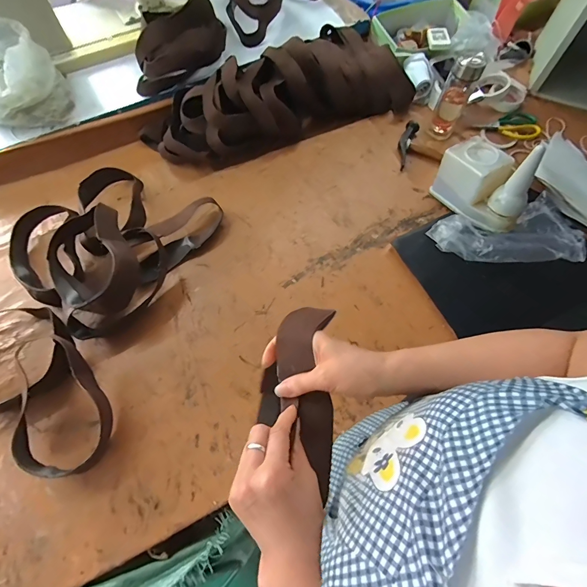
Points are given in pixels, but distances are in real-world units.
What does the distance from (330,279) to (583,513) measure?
611 mm

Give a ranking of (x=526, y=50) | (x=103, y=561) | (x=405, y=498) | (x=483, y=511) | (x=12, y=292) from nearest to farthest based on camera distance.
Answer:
1. (x=483, y=511)
2. (x=405, y=498)
3. (x=103, y=561)
4. (x=12, y=292)
5. (x=526, y=50)

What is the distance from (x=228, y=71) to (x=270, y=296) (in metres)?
0.532

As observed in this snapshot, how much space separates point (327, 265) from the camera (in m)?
0.770

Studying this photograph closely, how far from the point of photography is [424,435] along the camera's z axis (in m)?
0.250

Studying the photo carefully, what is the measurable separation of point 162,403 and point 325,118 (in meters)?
0.821

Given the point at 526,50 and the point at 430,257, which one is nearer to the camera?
the point at 430,257

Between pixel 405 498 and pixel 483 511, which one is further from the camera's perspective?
pixel 405 498

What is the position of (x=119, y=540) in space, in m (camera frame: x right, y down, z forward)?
(-0.285, 0.406, 0.563)

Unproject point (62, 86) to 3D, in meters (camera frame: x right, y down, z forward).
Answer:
(-0.554, -0.497, 0.823)

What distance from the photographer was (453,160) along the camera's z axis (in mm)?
753

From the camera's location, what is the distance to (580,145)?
907mm

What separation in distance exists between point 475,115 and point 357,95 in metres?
0.339

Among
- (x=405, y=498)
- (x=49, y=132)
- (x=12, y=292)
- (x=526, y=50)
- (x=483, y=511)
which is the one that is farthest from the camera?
(x=526, y=50)

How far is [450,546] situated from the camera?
185mm

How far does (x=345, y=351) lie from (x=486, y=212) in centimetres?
58.5

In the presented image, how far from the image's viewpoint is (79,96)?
980mm

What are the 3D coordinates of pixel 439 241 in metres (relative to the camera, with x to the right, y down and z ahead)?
(0.324, -0.115, 0.759)

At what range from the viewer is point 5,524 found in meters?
0.566

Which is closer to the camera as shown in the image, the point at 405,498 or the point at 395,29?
the point at 405,498

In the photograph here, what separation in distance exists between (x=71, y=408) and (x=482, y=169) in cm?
95.3

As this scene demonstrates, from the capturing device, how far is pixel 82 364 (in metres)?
0.610

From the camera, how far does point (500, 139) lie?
3.024 ft
